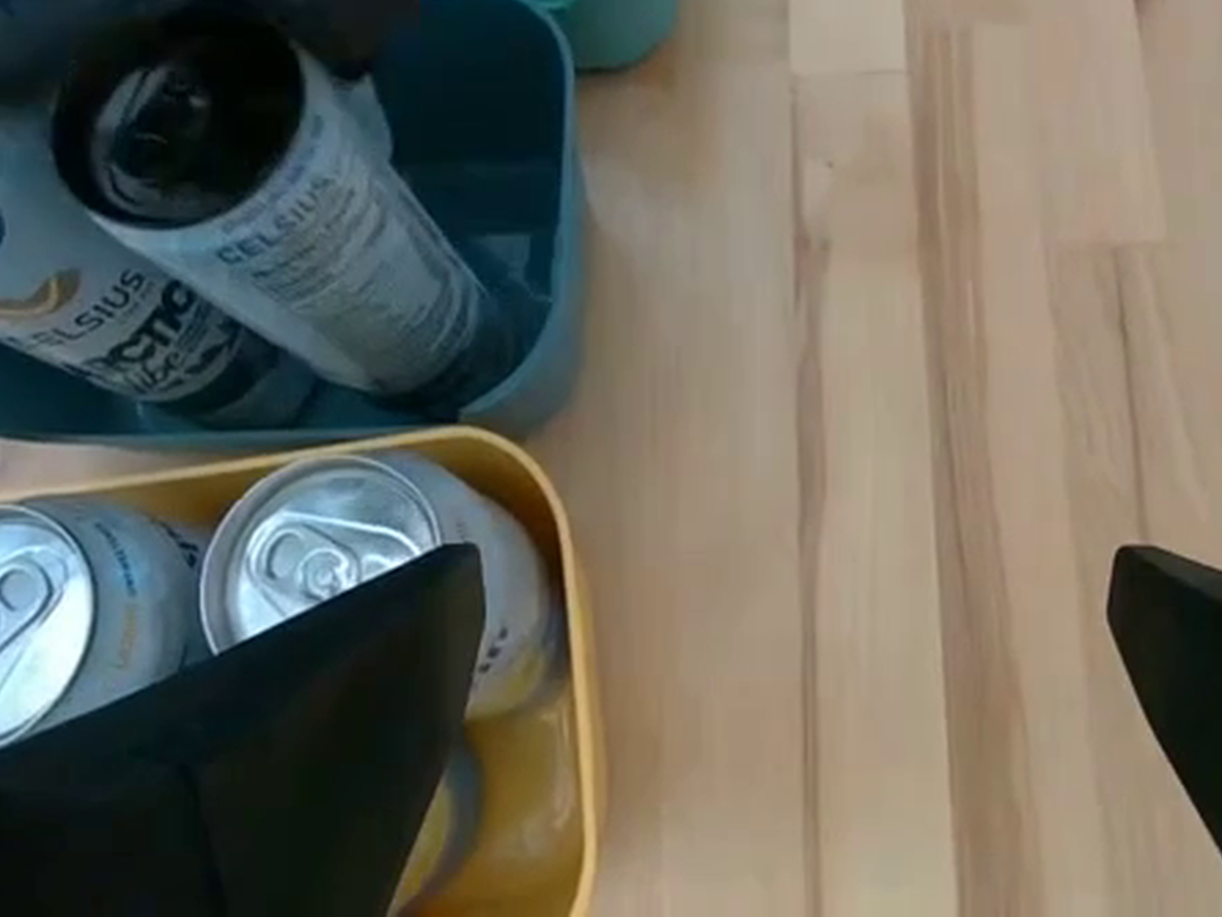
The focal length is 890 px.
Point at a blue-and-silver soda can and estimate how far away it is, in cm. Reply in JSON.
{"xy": [223, 166], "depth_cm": 18.6}
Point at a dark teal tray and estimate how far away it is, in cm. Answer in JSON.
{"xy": [473, 75], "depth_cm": 31.1}
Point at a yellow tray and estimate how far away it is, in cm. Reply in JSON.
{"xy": [188, 492], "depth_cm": 24.4}
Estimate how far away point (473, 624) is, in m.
0.103
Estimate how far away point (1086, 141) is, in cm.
34.5
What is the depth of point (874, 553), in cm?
30.7
